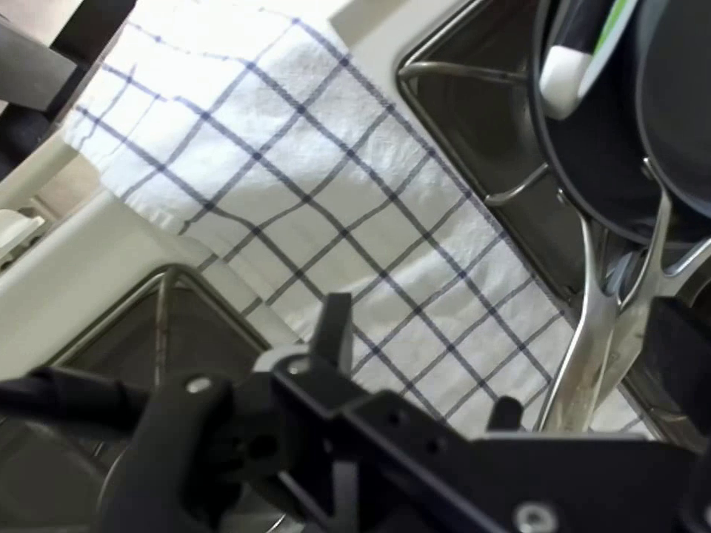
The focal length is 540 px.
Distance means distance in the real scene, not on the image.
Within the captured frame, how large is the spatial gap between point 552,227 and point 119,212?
28.0 centimetres

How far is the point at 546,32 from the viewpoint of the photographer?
27.3cm

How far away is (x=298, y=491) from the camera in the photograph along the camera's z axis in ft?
0.374

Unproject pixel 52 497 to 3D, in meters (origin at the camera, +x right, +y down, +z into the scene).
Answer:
(-0.191, 0.147, 0.363)

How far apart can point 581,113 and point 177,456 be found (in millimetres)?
294

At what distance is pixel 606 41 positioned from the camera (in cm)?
25.9

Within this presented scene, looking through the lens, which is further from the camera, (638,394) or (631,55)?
(638,394)

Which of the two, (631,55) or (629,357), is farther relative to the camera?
(629,357)

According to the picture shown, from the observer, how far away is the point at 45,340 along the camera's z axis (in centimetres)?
33.4

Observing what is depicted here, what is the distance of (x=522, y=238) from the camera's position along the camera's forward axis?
0.371 meters

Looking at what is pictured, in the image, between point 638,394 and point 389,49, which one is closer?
point 389,49

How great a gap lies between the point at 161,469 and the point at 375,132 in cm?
27.7

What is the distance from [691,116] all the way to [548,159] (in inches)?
4.42

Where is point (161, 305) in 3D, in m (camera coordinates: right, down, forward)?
(-0.117, 0.024, 0.341)

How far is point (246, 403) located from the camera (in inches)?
4.49

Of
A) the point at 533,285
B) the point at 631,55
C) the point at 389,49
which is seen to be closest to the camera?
the point at 631,55

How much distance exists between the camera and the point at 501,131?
0.363 m

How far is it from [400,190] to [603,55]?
13.6 cm

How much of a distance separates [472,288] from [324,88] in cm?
16.2

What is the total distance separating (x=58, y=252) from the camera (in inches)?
12.78

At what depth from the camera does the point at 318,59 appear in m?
0.323

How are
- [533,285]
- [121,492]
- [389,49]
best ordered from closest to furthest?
[121,492], [389,49], [533,285]

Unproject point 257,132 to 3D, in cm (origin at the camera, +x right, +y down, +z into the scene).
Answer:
(-5.6, -7.7, 31.8)
